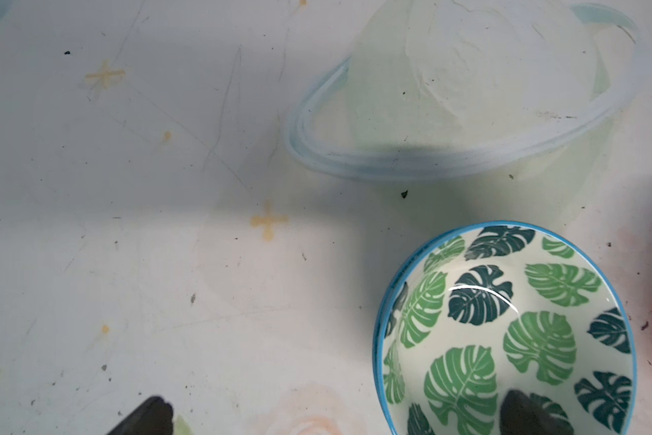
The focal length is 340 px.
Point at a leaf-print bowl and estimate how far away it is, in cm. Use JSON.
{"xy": [501, 313], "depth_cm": 20.4}
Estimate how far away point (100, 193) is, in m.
0.206
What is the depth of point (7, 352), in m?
0.192
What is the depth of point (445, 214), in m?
0.228
